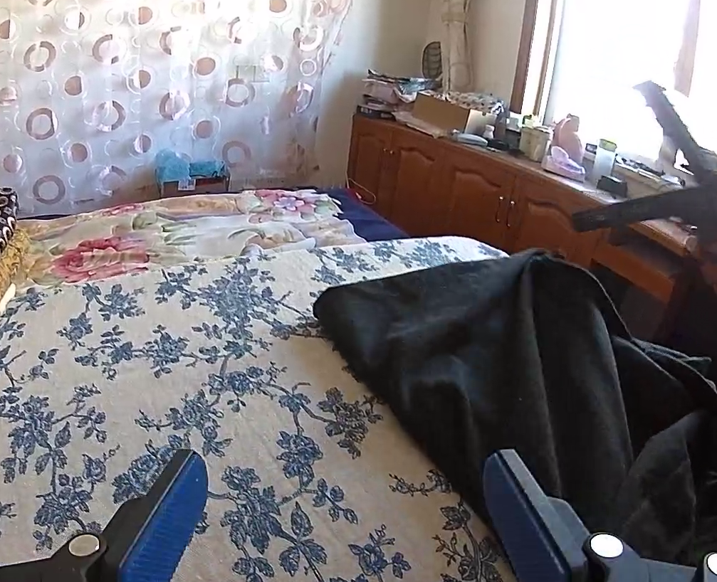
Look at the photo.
* **lens-to-pixel column 81, row 297 distance:** 13 in
* **lens-to-black garment at column 498, row 352 distance:** 12 in
* **estimated 3D distance, pixel column 81, row 297 to the black garment at column 498, row 352:** 13 in
* **camera range to pixel column 542, row 531:** 3 in
